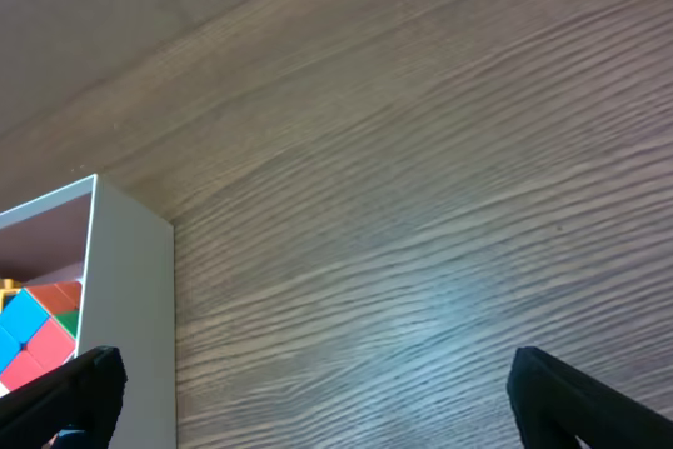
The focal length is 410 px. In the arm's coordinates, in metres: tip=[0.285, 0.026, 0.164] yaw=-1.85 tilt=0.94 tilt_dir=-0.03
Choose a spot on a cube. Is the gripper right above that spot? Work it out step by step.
Cube: pixel (25, 330)
Going straight down, the gripper lands at: (406, 406)
Offset right in the image ≈ -0.203 m
Offset up in the image ≈ 0.036 m
Image right, in the arm's axes = (cos(yaw), sin(yaw)) = (cos(-1.85), sin(-1.85)) = (-0.276, -0.961)
Image up, in the arm's axes = (-sin(yaw), cos(yaw)) = (0.961, -0.276)
Move = offset right × image right + offset up × image up = -0.203 × (-0.276, -0.961) + 0.036 × (0.961, -0.276) = (0.091, 0.185) m
New position = tip + move = (0.285, 0.026) + (0.091, 0.185) = (0.376, 0.211) m
Length of the move = √(0.091² + 0.185²) = 0.206 m
Lined up (within 0.02 m)? 0.206 ≥ 0.02, so no
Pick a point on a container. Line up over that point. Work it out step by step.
Container: pixel (134, 287)
Going straight down, the gripper lands at: (406, 406)
Offset right in the image ≈ -0.179 m
Offset up in the image ≈ 0.078 m
Image right, in the arm's axes = (cos(yaw), sin(yaw)) = (cos(-1.85), sin(-1.85)) = (-0.276, -0.961)
Image up, in the arm's axes = (-sin(yaw), cos(yaw)) = (0.961, -0.276)
Move = offset right × image right + offset up × image up = -0.179 × (-0.276, -0.961) + 0.078 × (0.961, -0.276) = (0.124, 0.150) m
New position = tip + move = (0.285, 0.026) + (0.124, 0.150) = (0.409, 0.176) m
Length of the move = √(0.124² + 0.150²) = 0.195 m
Lined up before moving (within 0.02 m)? 0.195 ≥ 0.02, so no
